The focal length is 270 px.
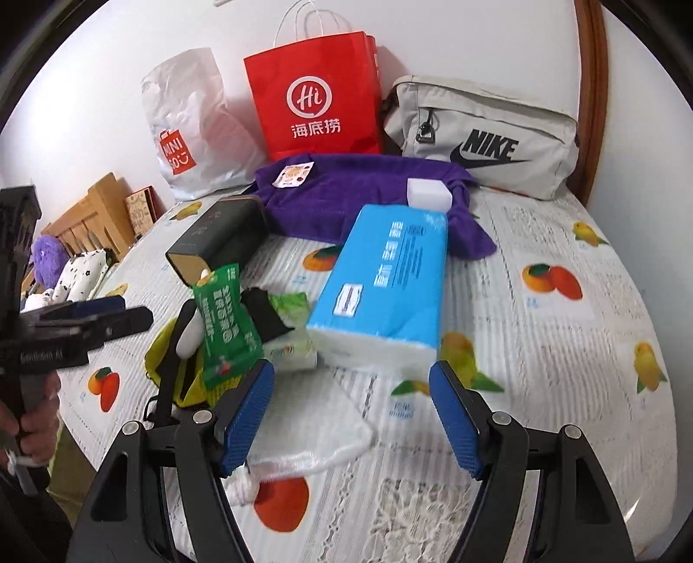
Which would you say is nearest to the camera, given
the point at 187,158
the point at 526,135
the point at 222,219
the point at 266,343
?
the point at 266,343

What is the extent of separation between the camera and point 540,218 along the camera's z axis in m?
0.318

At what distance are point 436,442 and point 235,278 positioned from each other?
0.215m

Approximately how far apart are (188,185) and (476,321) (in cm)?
59.1

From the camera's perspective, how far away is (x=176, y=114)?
330mm

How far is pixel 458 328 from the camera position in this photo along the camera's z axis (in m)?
0.218

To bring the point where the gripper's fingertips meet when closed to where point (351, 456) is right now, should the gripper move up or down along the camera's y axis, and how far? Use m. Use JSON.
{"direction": "down", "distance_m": 0.074}

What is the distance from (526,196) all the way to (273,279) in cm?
43.3

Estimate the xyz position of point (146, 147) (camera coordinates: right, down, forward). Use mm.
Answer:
(-663, -475, 563)

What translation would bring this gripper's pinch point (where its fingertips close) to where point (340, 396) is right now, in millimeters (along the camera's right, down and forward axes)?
(-10, 40, 61)

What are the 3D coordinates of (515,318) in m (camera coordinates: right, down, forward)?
(0.153, 0.023, 0.216)

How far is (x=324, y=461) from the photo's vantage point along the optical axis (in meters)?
0.158

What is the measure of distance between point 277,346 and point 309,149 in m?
0.421

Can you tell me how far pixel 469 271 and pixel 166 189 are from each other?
0.920m

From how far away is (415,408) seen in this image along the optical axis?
17.7 centimetres

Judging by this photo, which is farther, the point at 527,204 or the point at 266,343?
the point at 527,204

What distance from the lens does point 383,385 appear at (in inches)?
7.60

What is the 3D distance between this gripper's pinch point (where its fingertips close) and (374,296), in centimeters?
6.2

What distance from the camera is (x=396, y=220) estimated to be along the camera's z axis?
23.2 centimetres

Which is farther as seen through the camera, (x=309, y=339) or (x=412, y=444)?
(x=309, y=339)

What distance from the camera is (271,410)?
187 millimetres

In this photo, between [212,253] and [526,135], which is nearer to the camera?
[212,253]

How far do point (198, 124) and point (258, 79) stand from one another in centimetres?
13.9

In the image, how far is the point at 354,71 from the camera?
1.092 ft

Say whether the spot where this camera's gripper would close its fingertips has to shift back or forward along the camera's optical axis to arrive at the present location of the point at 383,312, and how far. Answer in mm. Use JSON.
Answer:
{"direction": "forward", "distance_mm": 40}

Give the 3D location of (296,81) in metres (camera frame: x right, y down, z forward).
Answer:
(-0.100, -0.379, 0.353)

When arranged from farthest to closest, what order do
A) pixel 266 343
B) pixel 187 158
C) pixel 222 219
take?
1. pixel 187 158
2. pixel 222 219
3. pixel 266 343
